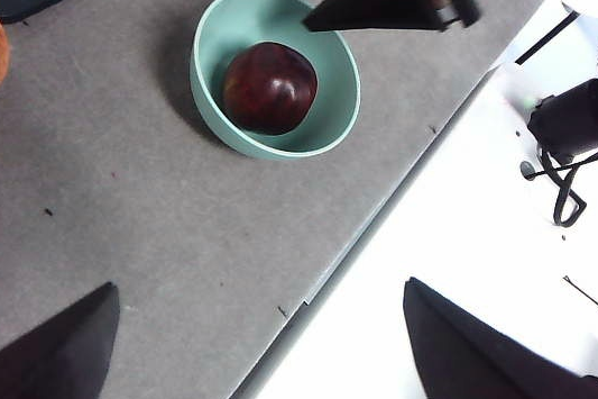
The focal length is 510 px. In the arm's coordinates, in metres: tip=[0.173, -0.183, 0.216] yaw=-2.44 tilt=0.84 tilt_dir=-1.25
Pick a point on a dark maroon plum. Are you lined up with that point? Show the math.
Dark maroon plum: pixel (270, 81)
Where the gripper would land if lowered straight down: (136, 351)
Error right in the picture ≈ 0.057 m
Error up in the picture ≈ 0.155 m
Picture right, in the arm's axes = (cos(yaw), sin(yaw)) = (cos(-2.44), sin(-2.44)) = (-0.764, -0.645)
Picture up, in the arm's axes = (-sin(yaw), cos(yaw)) = (0.645, -0.764)
Move = error right * picture right + error up * picture up = 0.057 * (-0.764, -0.645) + 0.155 * (0.645, -0.764) = (0.056, -0.155) m
Goal = tip + move = (0.173, -0.183) + (0.056, -0.155) = (0.229, -0.338) m
Distance to move = sqrt(0.056^2 + (-0.155)^2) = 0.165 m
Lined up (within 0.02 m)? 0.165 >= 0.02, so no
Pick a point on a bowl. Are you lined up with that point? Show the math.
Bowl: pixel (256, 14)
Where the gripper would land if lowered straight down: (136, 351)
Error right in the picture ≈ 0.055 m
Error up in the picture ≈ 0.222 m
Picture right, in the arm's axes = (cos(yaw), sin(yaw)) = (cos(-2.44), sin(-2.44)) = (-0.764, -0.645)
Picture up, in the arm's axes = (-sin(yaw), cos(yaw)) = (0.645, -0.764)
Move = error right * picture right + error up * picture up = 0.055 * (-0.764, -0.645) + 0.222 * (0.645, -0.764) = (0.101, -0.205) m
Goal = tip + move = (0.173, -0.183) + (0.101, -0.205) = (0.274, -0.388) m
Distance to move = sqrt(0.101^2 + (-0.205)^2) = 0.229 m
Lined up (within 0.02 m)? 0.229 >= 0.02, so no
